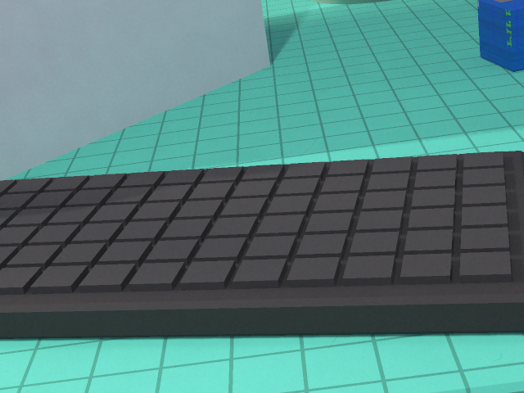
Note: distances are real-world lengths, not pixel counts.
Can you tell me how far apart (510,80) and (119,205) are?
26.2cm

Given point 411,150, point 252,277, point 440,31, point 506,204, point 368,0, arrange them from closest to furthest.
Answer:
point 252,277
point 506,204
point 411,150
point 440,31
point 368,0

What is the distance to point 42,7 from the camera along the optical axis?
50.8 cm

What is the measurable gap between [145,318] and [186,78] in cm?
30.1

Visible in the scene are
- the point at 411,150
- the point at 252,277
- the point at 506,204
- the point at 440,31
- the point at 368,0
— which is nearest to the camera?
the point at 252,277

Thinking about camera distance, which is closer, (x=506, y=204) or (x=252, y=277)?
(x=252, y=277)

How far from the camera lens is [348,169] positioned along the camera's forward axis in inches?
15.77

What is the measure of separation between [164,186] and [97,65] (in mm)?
156

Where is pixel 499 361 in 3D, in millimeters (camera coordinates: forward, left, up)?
(281, -72, -50)

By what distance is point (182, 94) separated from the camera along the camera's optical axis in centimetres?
59.7

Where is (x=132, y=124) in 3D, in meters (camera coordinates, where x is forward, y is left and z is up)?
(0.568, 0.079, 0.044)

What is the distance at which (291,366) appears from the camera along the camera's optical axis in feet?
0.968

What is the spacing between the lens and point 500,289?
29.3cm

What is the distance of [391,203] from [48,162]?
0.777ft

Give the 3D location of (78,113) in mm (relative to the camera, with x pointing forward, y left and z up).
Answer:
(537, 106, 48)

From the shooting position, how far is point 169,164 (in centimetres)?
49.2

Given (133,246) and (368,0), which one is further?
(368,0)

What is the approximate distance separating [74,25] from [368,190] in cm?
23.0

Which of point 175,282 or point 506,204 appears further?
point 506,204

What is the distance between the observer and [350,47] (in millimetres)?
672

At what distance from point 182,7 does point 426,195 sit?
0.277m

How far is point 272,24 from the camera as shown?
788 mm

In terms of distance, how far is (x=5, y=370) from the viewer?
0.318 m
